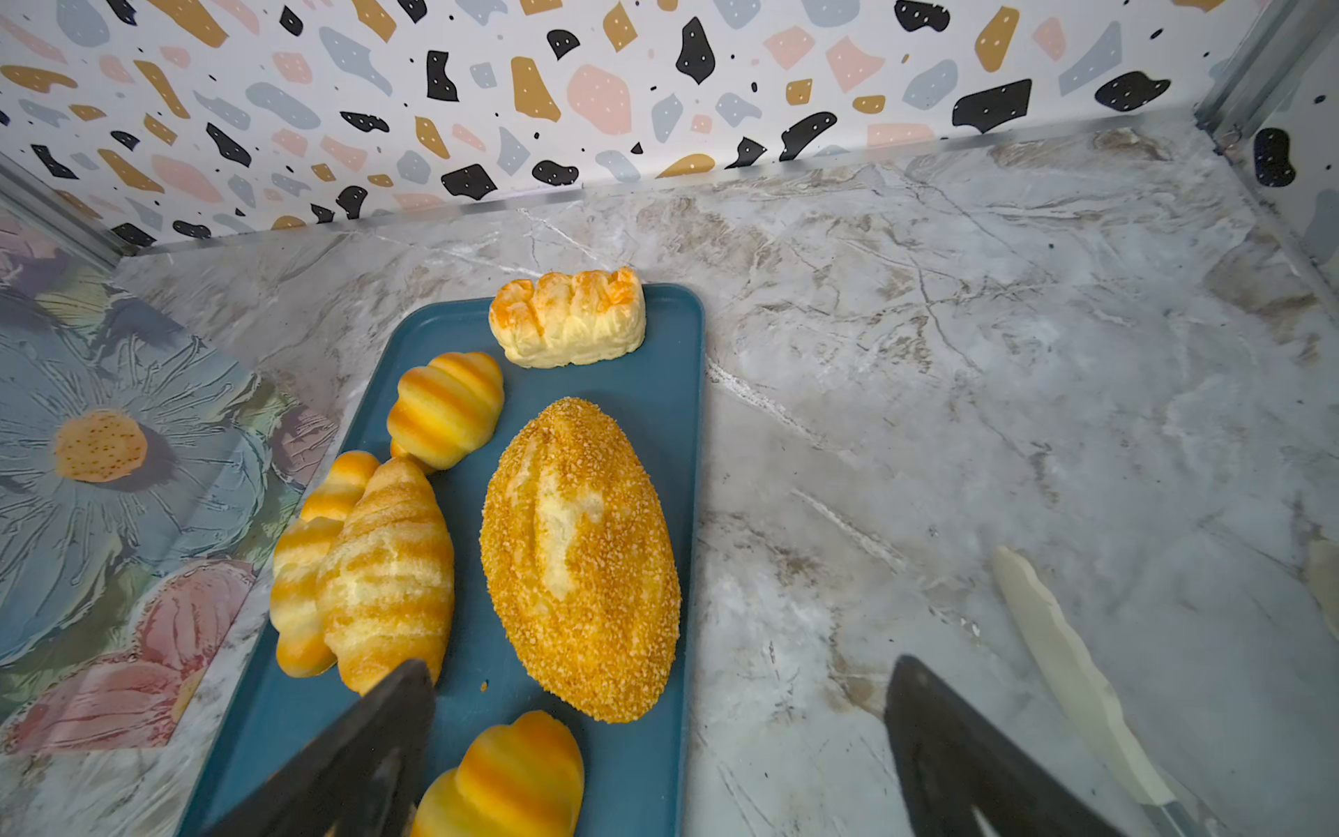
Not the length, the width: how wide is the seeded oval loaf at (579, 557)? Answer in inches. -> around 3.7 inches
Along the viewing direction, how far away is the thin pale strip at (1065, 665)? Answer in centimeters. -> around 19.4 centimeters
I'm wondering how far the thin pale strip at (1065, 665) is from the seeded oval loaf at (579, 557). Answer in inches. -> around 8.3 inches
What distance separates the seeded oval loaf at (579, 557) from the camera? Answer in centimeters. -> around 22.4 centimeters
